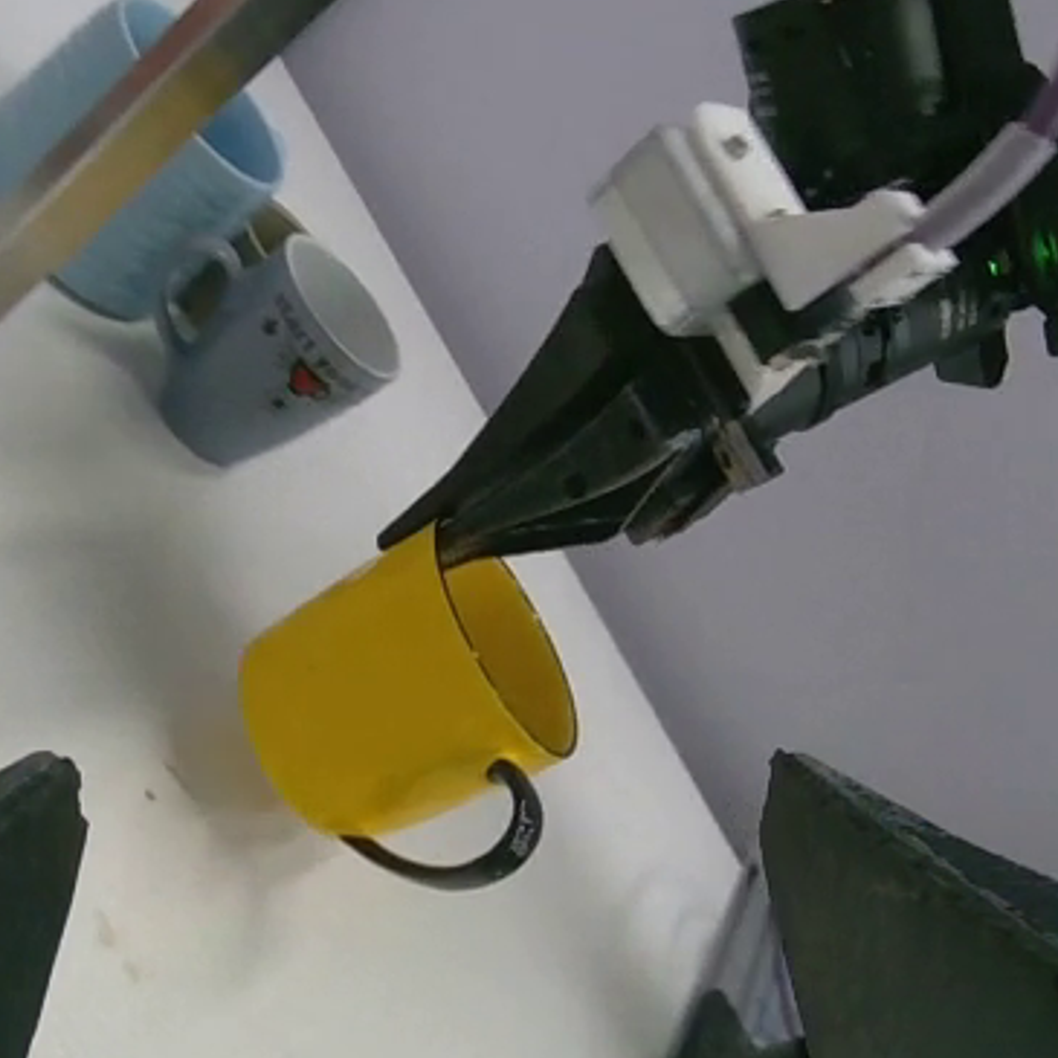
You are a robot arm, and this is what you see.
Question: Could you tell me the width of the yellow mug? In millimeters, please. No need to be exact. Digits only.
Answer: 108

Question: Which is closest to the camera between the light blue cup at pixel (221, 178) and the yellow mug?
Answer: yellow mug

